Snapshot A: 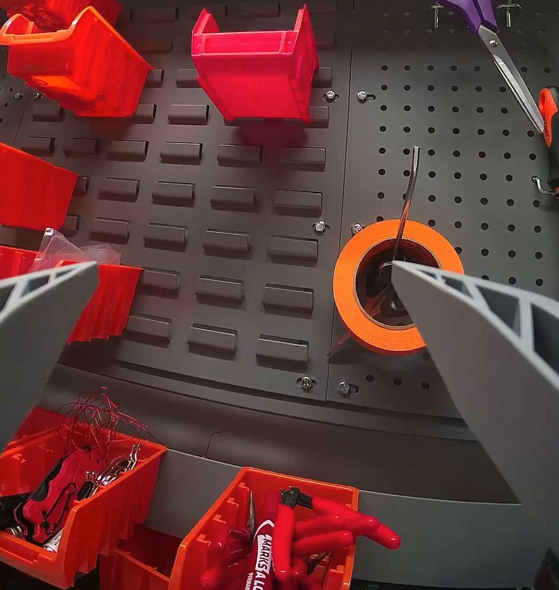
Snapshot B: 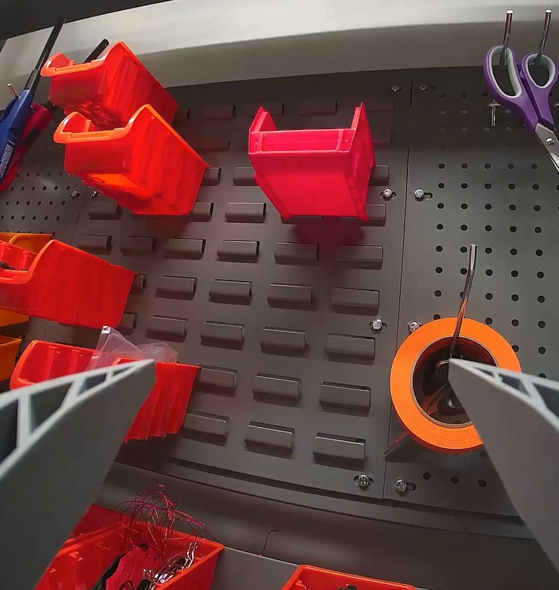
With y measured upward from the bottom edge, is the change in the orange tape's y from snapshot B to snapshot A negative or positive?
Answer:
positive
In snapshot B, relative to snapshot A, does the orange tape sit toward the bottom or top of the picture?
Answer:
bottom
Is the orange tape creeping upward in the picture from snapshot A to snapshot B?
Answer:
no
